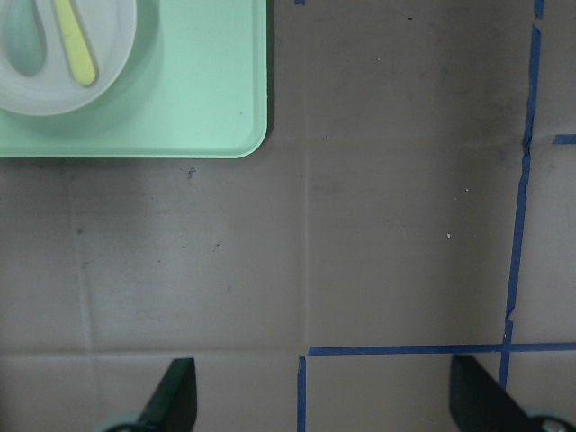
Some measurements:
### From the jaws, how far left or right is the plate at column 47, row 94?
left by 26.0 centimetres

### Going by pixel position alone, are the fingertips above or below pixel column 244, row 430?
above

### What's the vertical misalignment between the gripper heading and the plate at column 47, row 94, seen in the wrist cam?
up by 15.8 centimetres

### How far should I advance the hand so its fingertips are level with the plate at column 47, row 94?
~27.8 centimetres

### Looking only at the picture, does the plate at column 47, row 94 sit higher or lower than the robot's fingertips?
higher

